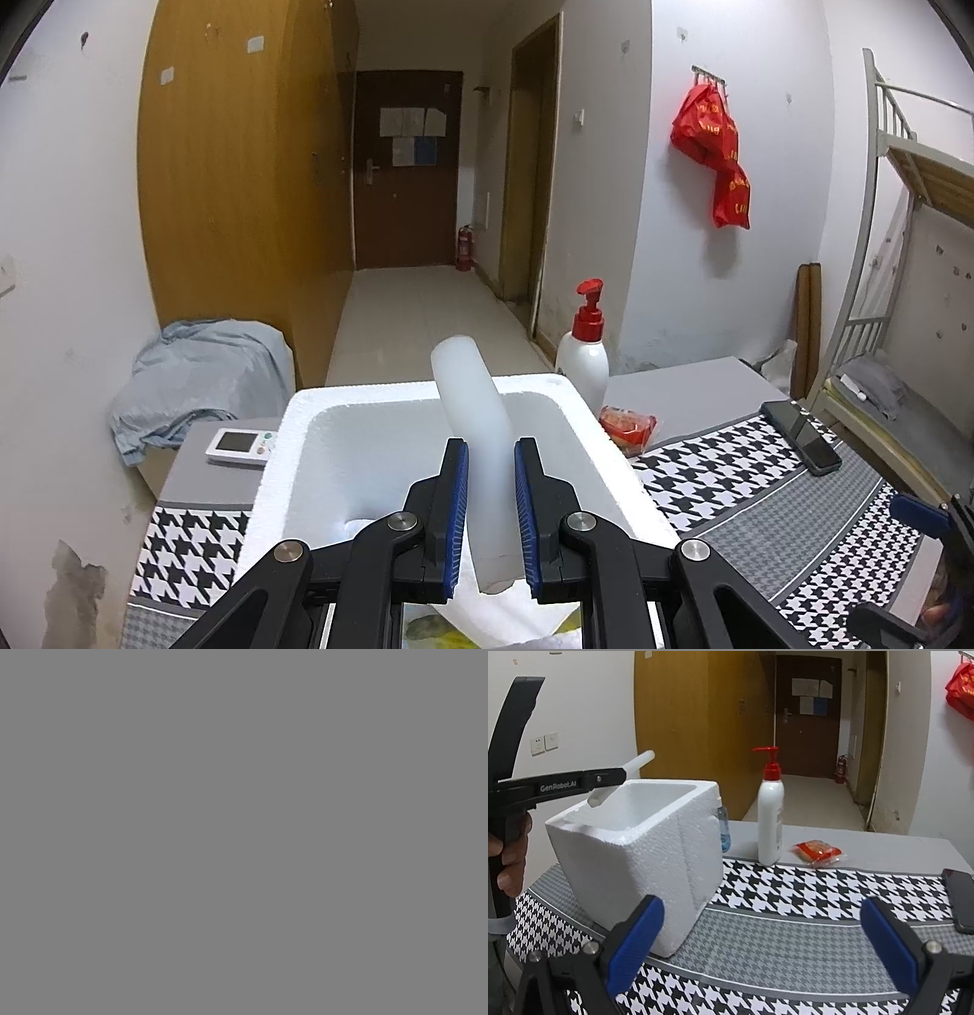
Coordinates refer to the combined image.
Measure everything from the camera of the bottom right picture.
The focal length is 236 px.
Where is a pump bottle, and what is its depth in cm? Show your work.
Pixel: (770, 821)
Edge pixels: (757, 806), (782, 805)
Span in the image = sqrt((782 - 757)^2 + (806 - 805)^2) = 25 px
Actual span: about 4.1 cm
Depth = focal length * actual span / span in the image = 236 * 4.1 / 25 = 38.7 cm
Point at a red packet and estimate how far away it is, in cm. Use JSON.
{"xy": [816, 850], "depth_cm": 41.6}
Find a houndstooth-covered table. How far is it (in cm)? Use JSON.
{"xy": [838, 936], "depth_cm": 27.1}
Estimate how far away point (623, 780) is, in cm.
21.3
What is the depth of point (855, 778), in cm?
279.8
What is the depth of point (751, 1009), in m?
0.19
